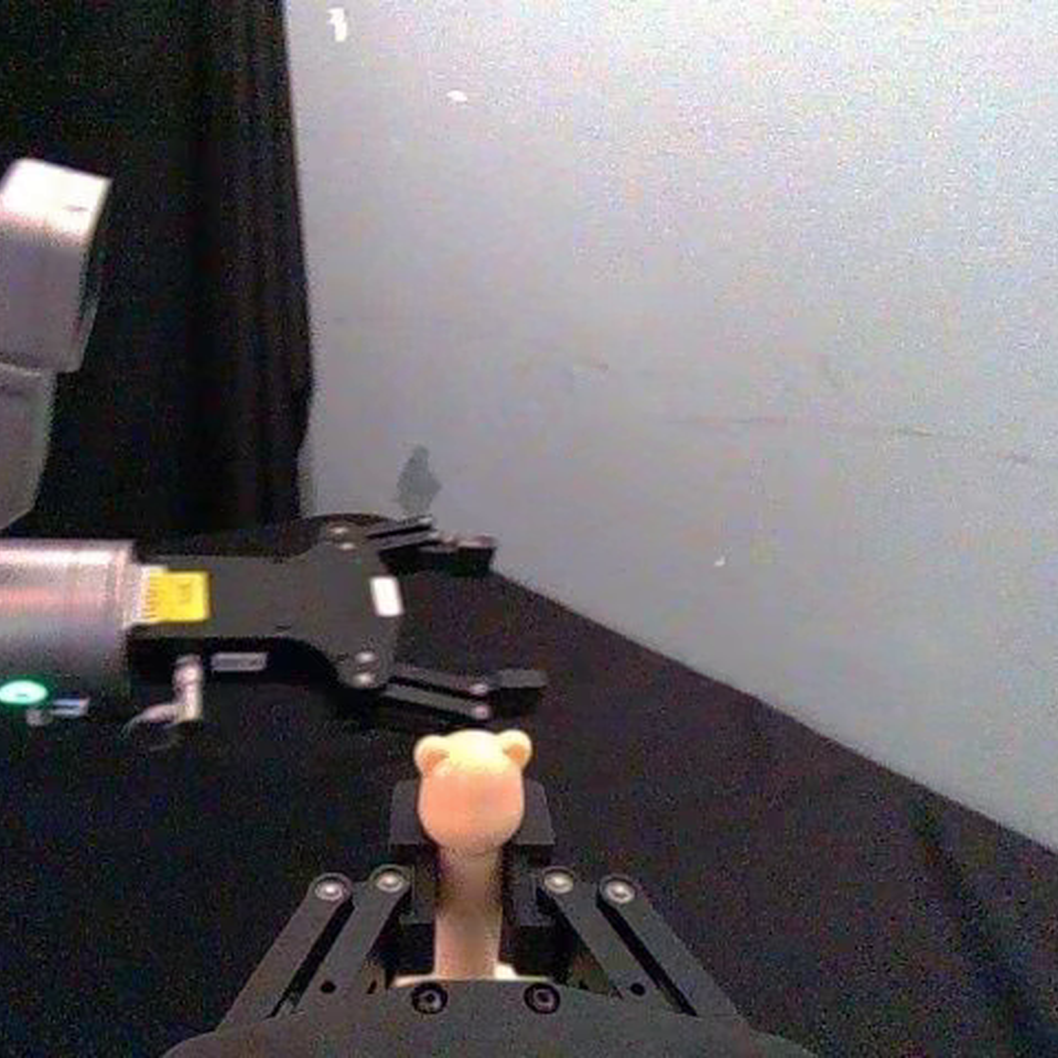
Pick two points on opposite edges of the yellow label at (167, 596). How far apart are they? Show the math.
Real size ≈ 2.2 cm
Edges: (144, 596), (208, 596)
Apparent size = 208 - 144 = 64 px
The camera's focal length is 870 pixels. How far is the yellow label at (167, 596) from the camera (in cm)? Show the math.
Depth = focal length · real size / apparent size = 870 · 2.2 / 64 = 29.9 cm
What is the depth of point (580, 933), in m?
0.12
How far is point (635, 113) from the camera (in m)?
0.54
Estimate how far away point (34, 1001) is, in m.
0.32
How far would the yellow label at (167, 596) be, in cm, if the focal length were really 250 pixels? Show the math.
Depth = focal length · real size / apparent size = 250 · 2.2 / 64 = 8.6 cm
